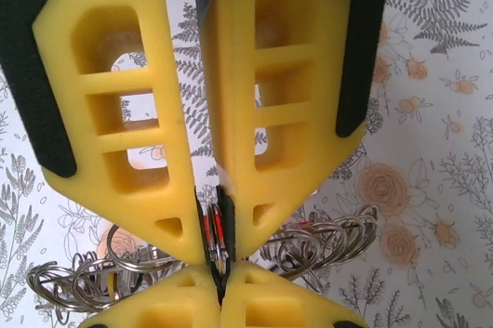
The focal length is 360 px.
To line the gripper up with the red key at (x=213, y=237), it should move 0.002 meters to the left and 0.019 meters up.
